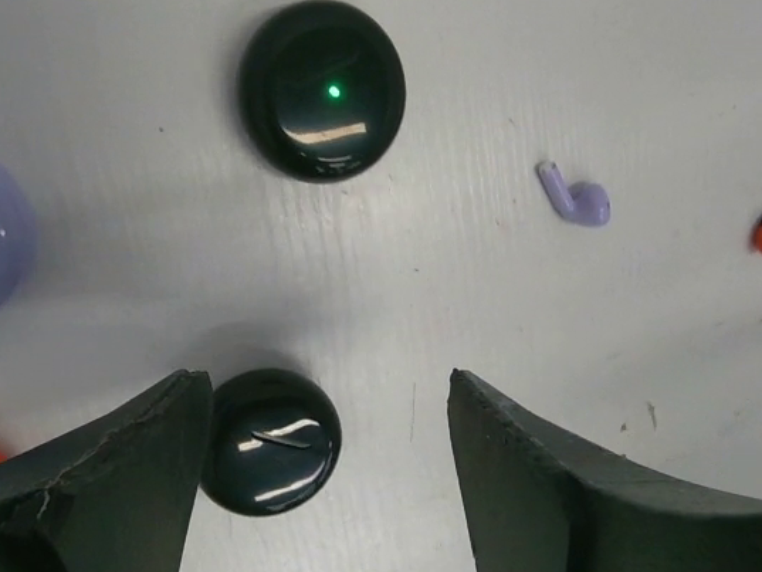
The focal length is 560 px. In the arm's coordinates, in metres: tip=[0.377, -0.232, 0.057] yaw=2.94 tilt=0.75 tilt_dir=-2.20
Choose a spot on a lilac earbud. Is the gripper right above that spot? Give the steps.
Lilac earbud: at (585, 205)
Going straight down, the gripper lands at: (286, 345)
Gap right in the image ≈ 0.109 m
Gap up in the image ≈ 0.046 m
Image right, in the arm's axes = (cos(yaw), sin(yaw)) = (cos(2.94), sin(2.94)) = (-0.980, 0.200)
Image up, in the arm's axes = (-sin(yaw), cos(yaw)) = (-0.200, -0.980)
Move = gap right × image right + gap up × image up = 0.109 × (-0.980, 0.200) + 0.046 × (-0.200, -0.980) = (-0.116, -0.023) m
Goal = tip + move = (0.377, -0.232) + (-0.116, -0.023) = (0.261, -0.255) m
Distance to move = √((-0.116)² + (-0.023)²) = 0.118 m
Lined up (within 0.02 m)? 0.118 ≥ 0.02, so no
